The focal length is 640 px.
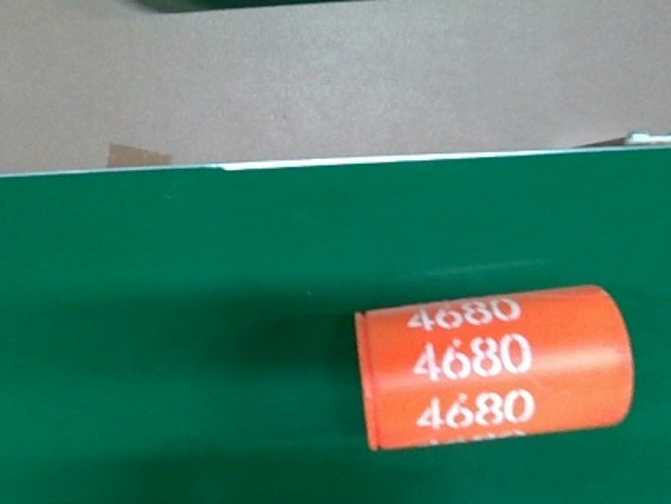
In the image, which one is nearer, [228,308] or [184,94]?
[228,308]

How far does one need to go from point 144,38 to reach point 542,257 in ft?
0.635

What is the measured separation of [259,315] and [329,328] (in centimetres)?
2.6

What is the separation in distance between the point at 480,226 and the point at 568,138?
0.312 ft

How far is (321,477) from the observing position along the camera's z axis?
230 millimetres

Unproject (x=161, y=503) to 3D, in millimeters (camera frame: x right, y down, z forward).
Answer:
(-66, 95, 230)

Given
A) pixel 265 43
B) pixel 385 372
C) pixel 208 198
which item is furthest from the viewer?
pixel 265 43

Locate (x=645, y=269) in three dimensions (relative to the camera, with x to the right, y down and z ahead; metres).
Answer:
(0.109, 0.006, 0.225)

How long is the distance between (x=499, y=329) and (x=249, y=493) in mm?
115

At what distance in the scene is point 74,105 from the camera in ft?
0.941

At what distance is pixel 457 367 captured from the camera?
0.179 meters

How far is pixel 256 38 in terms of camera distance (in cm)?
28.4

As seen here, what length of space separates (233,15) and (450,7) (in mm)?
95

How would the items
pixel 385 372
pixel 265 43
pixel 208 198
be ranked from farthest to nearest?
pixel 265 43 → pixel 208 198 → pixel 385 372

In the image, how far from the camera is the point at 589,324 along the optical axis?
0.185m

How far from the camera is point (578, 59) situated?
28.6 cm

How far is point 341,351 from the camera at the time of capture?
22.7 centimetres

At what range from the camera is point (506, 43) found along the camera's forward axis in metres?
0.285

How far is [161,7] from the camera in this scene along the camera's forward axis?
0.283 meters

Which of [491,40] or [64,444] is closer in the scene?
[64,444]

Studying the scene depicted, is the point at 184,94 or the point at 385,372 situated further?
the point at 184,94

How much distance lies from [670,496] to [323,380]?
137 millimetres

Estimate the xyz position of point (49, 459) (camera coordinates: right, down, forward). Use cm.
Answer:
(-10.8, 7.8, 22.9)
